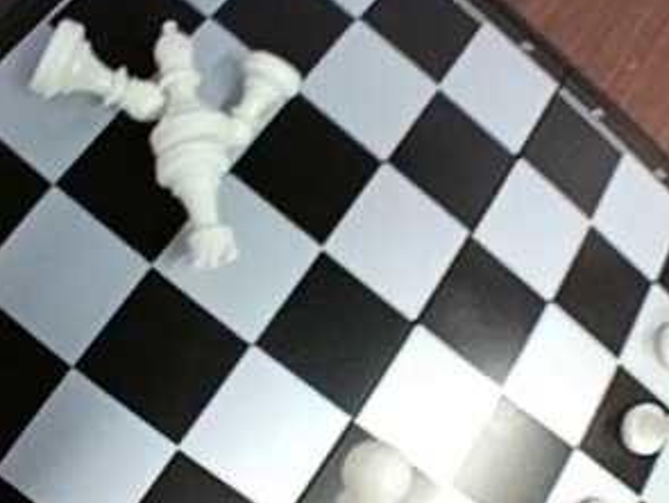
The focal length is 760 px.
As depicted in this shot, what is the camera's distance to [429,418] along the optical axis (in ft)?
0.657

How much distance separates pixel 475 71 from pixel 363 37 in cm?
3.7

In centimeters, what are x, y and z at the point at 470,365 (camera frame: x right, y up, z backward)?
(3.7, -3.2, -20.7)

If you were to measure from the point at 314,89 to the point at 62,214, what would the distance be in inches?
3.01

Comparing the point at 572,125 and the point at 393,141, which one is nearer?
the point at 393,141

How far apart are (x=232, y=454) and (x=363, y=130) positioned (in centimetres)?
9.4

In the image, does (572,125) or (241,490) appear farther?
(572,125)

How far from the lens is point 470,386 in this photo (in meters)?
0.206

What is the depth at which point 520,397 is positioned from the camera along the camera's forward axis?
0.211 meters

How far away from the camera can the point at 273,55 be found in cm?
20.5

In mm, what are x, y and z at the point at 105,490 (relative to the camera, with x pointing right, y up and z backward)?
(-54, -57, -169)

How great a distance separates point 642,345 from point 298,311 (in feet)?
0.375

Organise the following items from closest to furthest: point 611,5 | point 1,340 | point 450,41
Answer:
1. point 1,340
2. point 450,41
3. point 611,5

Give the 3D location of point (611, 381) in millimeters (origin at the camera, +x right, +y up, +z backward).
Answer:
(85, -41, -223)

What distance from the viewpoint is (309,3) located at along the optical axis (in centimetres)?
21.3

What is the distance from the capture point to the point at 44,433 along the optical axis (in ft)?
0.549

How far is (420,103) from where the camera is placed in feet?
0.718

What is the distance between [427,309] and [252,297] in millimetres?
48

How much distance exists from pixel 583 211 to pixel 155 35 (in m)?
0.140

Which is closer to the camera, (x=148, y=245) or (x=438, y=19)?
(x=148, y=245)

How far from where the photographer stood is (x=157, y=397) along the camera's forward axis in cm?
17.8

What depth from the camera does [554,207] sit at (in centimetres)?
22.8

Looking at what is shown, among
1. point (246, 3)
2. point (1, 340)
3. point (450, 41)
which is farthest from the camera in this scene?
point (450, 41)
